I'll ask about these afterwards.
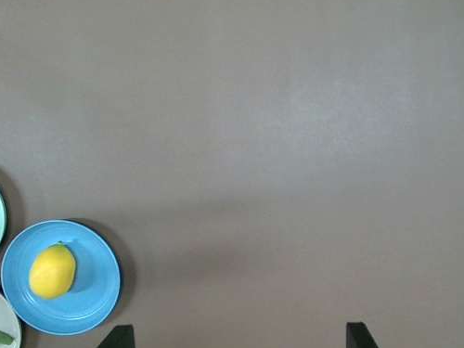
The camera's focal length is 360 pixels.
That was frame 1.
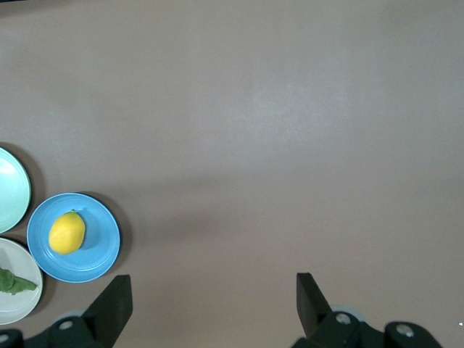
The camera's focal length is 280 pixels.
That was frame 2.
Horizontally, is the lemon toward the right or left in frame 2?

left

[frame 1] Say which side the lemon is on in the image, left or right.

left

